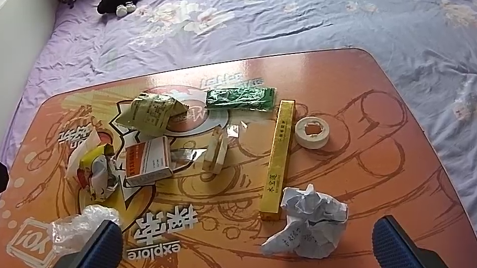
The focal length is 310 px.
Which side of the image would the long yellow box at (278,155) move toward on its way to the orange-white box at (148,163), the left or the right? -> left
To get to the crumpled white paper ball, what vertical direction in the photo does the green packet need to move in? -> down
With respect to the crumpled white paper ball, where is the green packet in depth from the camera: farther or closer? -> farther
